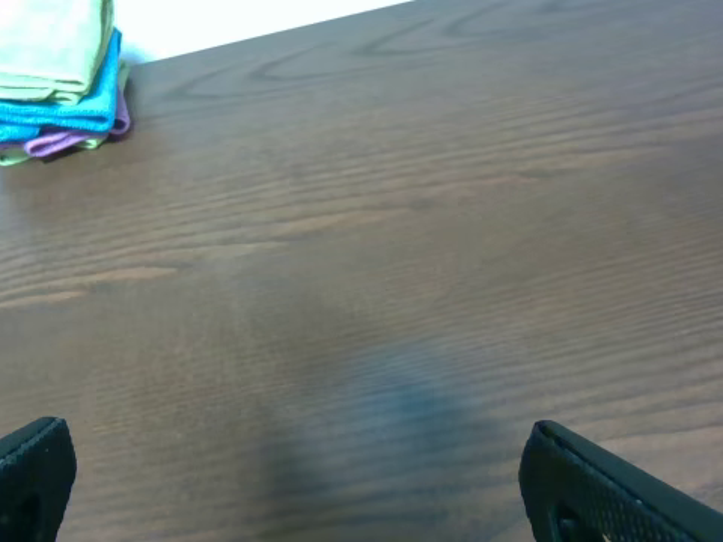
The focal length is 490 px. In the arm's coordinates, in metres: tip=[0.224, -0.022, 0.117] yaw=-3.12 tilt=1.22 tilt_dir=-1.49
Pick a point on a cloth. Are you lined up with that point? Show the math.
Cloth: at (33, 62)
Where the gripper would land, going straight down: below the image
Error right in the image ≈ -0.213 m
Error up in the image ≈ 0.338 m
Image right, in the arm's axes = (cos(yaw), sin(yaw)) = (cos(-3.12), sin(-3.12)) = (-1.000, -0.022)
Image up, in the arm's axes = (-sin(yaw), cos(yaw)) = (0.022, -1.000)
Move = error right × image right + error up × image up = -0.213 × (-1.000, -0.022) + 0.338 × (0.022, -1.000) = (0.220, -0.333) m
Target = tip + move = (0.224, -0.022) + (0.220, -0.333) = (0.444, -0.355) m
Length of the move = √(0.220² + (-0.333)²) = 0.399 m
Lined up (within 0.02 m)? 0.399 ≥ 0.02, so no
